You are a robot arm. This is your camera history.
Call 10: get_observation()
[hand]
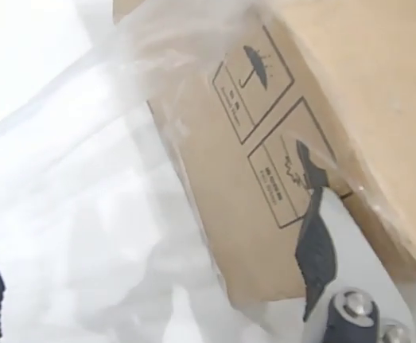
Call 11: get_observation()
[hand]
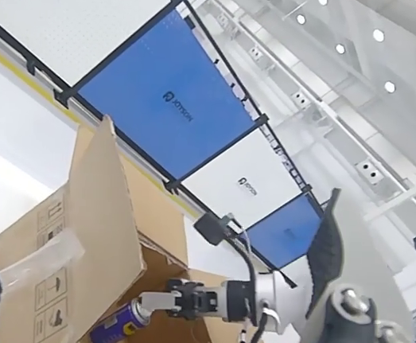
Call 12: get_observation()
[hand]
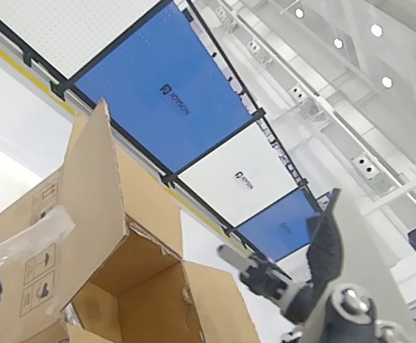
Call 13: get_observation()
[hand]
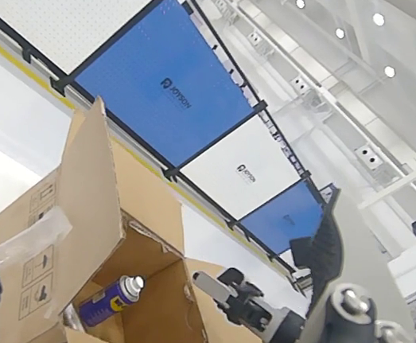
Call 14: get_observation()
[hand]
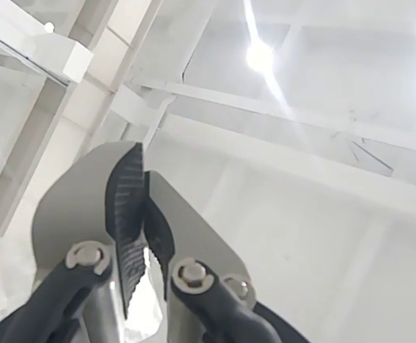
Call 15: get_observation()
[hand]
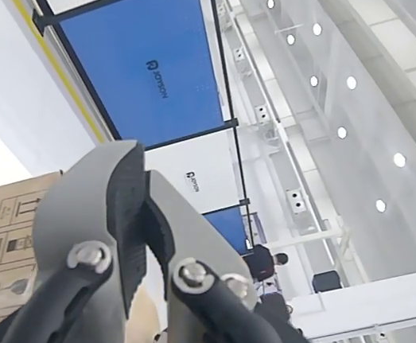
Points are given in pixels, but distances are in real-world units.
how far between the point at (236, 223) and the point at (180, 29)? Approx. 277.3 centimetres.
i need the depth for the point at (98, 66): Approx. 267.6 centimetres.
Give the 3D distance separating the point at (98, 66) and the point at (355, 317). Approx. 635.8 centimetres.
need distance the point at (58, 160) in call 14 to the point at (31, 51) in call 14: Approx. 226.2 centimetres.
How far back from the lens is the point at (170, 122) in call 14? Approx. 826.0 centimetres.
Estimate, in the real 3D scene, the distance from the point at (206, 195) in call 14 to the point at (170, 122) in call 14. Approx. 183.8 centimetres.
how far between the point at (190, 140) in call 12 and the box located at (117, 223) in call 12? Approx. 317.1 centimetres.
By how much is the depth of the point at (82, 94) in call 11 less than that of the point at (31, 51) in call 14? 421.4 centimetres.
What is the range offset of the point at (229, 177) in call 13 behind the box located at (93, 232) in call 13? Approx. 370.7 centimetres.
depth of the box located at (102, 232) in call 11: Approx. 36.5 centimetres.
